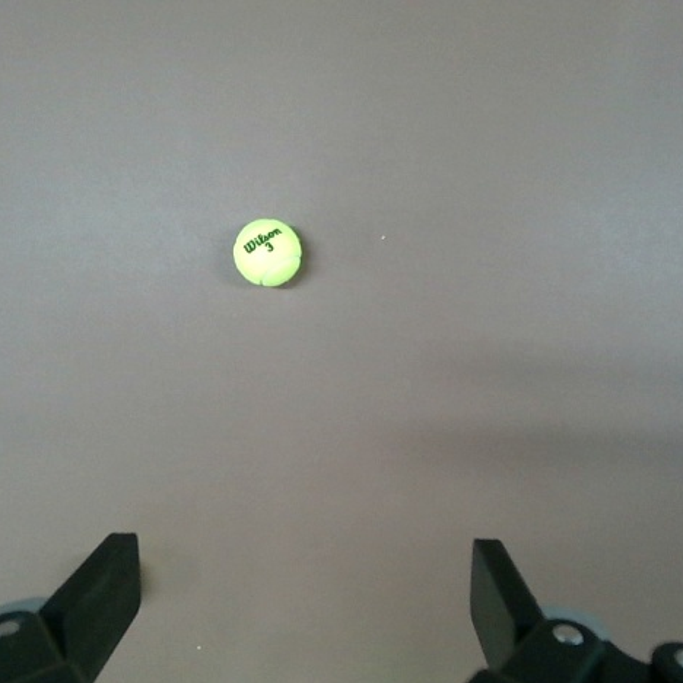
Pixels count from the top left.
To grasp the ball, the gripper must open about seven centimetres.
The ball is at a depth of fifty-six centimetres.
